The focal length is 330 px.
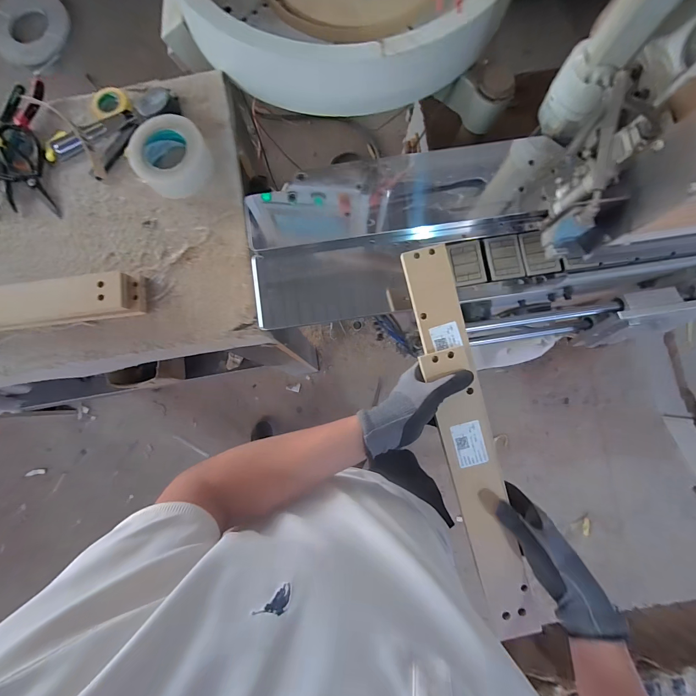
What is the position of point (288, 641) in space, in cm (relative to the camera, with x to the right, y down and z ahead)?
(-3.3, 16.6, 18.7)

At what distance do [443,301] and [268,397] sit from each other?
1.143 m

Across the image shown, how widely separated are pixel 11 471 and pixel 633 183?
2175 mm

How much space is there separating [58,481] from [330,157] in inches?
74.77

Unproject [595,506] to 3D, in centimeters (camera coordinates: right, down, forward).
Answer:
(105.3, 67.4, 140.3)

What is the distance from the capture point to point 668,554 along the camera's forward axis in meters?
1.337

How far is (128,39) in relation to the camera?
1719mm

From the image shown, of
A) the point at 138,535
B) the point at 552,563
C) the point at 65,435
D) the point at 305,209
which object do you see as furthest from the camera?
the point at 65,435

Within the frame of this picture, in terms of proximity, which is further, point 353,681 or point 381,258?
point 381,258

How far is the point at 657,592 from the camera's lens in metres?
1.307

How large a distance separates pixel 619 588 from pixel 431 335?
163.9cm

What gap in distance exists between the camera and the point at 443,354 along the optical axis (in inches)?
17.81

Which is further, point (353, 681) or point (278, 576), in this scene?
point (278, 576)

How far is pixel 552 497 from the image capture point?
4.625 feet

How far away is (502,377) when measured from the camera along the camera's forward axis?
1.467 metres

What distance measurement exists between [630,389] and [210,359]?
1.679 meters

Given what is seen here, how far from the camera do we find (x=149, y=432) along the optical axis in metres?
1.449

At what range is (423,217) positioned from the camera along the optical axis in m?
0.583

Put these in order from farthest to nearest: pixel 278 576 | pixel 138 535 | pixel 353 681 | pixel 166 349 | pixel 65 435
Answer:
pixel 65 435 > pixel 166 349 > pixel 138 535 > pixel 278 576 > pixel 353 681

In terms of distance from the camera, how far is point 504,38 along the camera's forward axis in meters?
1.790

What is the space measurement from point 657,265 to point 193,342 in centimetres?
83.5

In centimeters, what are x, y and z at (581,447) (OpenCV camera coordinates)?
(101.4, 43.0, 143.1)

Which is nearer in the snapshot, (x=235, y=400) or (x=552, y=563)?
(x=552, y=563)
